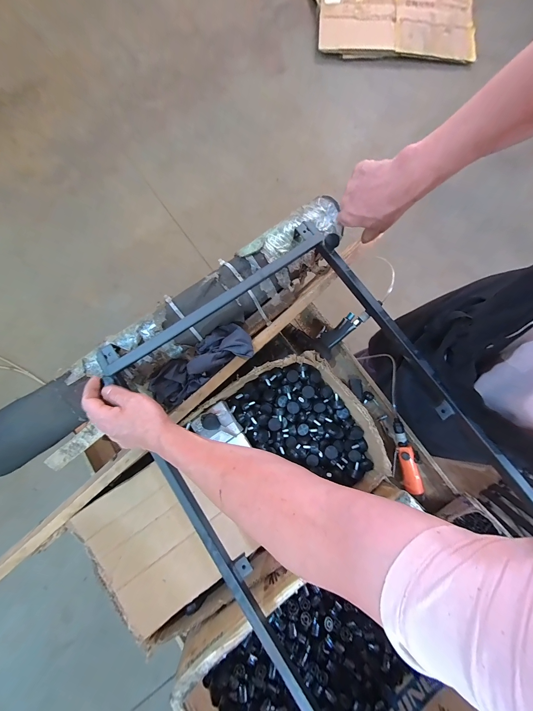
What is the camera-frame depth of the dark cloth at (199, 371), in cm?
52.1
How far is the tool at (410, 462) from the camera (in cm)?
66.6
